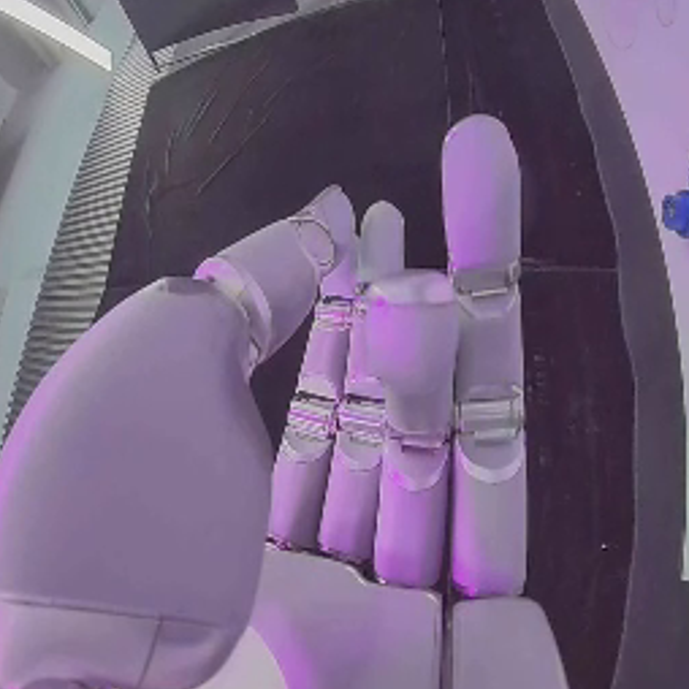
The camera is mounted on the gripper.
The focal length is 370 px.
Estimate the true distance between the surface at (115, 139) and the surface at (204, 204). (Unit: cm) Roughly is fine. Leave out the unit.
70
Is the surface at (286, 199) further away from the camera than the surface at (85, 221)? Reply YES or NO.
NO
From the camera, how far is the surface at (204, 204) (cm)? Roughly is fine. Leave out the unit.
97
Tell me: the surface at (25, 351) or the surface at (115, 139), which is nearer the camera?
surface at (25, 351)
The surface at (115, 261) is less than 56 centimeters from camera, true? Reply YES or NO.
NO
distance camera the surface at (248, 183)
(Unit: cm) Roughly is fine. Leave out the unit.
94
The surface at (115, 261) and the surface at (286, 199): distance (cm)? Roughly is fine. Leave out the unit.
61
